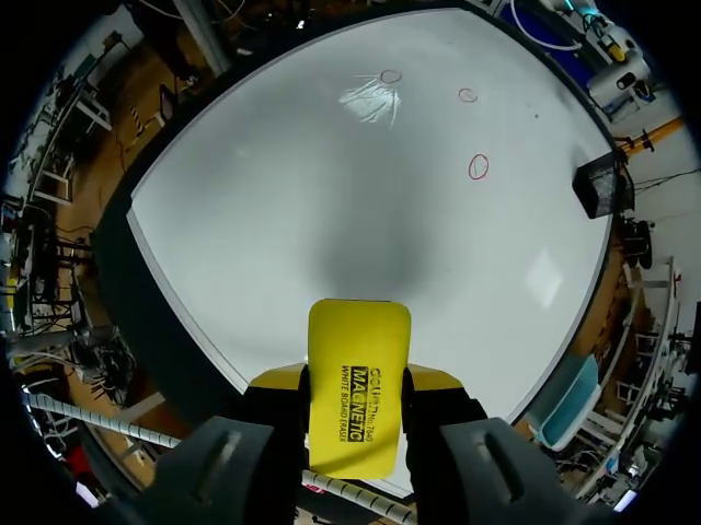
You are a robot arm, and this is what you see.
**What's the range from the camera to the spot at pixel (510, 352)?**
0.205 meters.

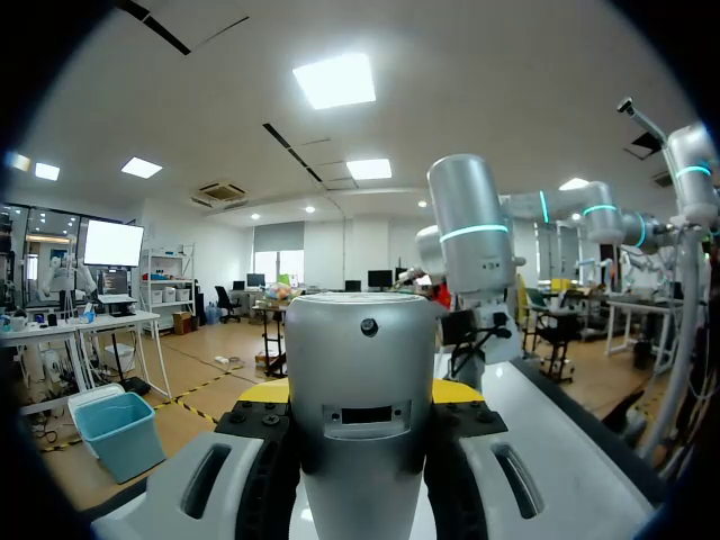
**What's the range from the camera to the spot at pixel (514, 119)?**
1.691 meters.

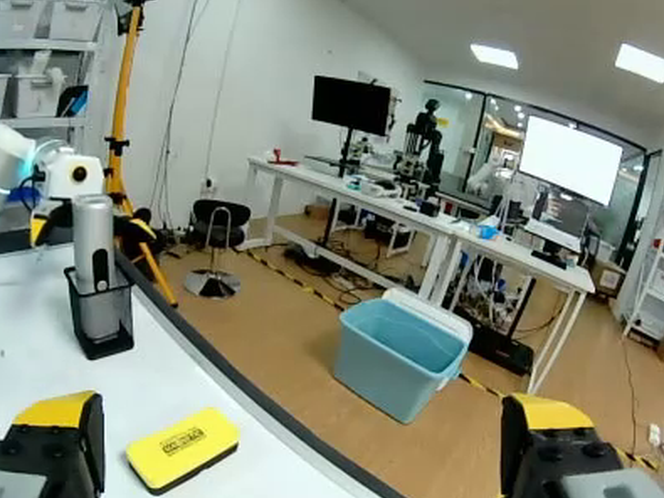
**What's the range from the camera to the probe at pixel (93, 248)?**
0.325 meters.

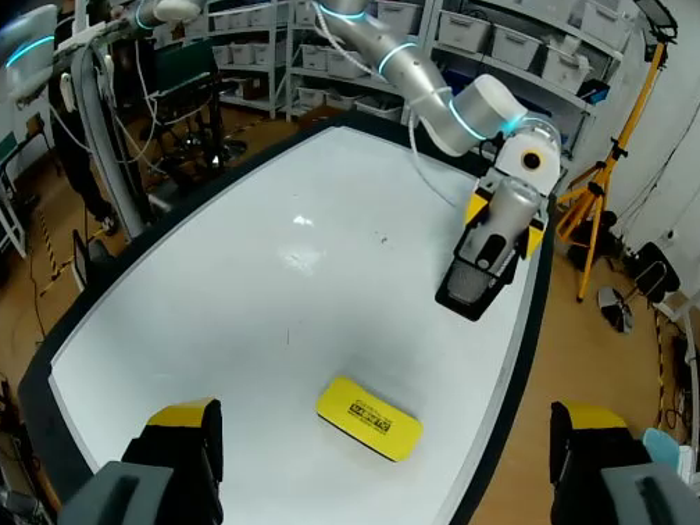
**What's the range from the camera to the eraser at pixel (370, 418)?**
0.266 meters.

